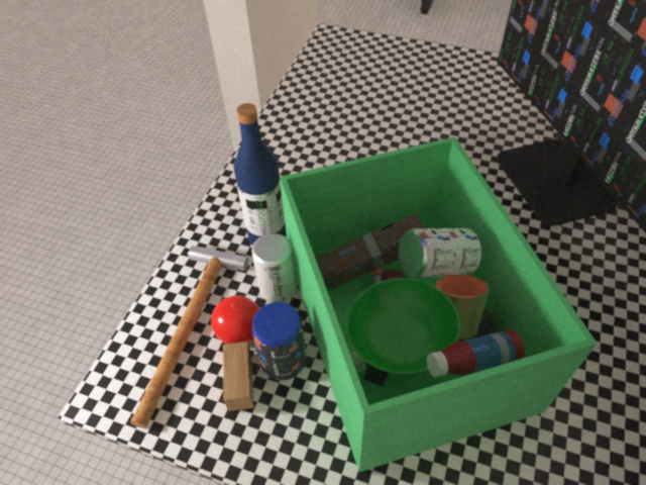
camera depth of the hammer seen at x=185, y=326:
0.92 meters
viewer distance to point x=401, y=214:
1.01 meters
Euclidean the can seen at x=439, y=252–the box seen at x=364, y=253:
0.15 meters
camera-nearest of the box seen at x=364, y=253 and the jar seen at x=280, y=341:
The jar
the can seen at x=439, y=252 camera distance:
0.81 meters
